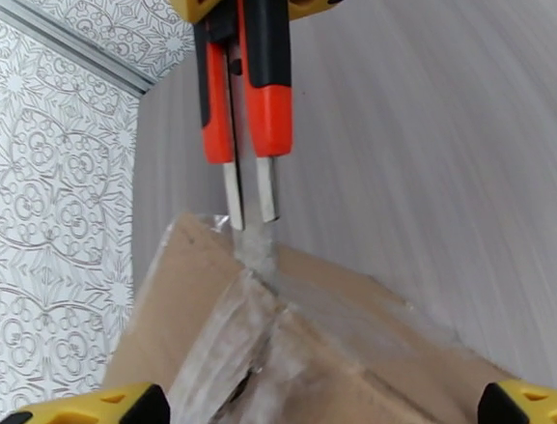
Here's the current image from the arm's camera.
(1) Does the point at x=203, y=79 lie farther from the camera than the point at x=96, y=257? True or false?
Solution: false
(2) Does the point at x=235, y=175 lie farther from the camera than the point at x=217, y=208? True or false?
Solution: false
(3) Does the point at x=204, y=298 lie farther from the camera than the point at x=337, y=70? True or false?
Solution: false
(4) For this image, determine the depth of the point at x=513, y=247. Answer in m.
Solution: 0.218
